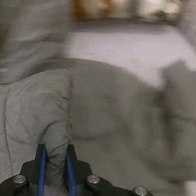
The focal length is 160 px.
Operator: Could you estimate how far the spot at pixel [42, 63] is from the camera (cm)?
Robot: 23.6
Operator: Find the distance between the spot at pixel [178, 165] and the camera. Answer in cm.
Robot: 18.3
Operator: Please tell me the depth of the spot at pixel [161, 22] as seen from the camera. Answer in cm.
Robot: 46.0
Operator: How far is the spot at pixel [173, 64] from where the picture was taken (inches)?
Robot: 9.3
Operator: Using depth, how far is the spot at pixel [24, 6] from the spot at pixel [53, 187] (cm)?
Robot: 25.7
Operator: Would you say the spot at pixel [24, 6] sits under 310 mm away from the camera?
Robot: Yep.
